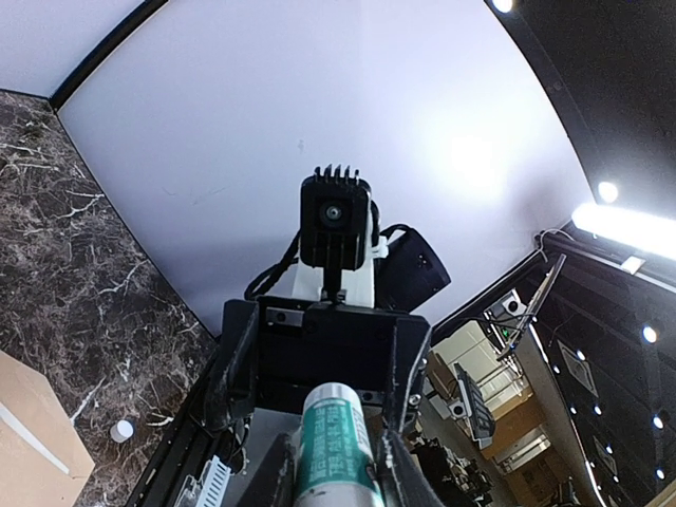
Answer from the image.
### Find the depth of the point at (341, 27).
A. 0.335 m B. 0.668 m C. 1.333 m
B. 0.668 m

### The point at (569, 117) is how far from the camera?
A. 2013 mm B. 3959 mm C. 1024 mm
A. 2013 mm

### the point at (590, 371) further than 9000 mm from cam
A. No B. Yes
A. No

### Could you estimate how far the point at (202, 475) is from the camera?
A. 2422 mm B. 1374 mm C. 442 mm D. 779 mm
C. 442 mm

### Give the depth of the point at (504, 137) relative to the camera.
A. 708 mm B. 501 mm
A. 708 mm

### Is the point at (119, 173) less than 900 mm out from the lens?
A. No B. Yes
B. Yes

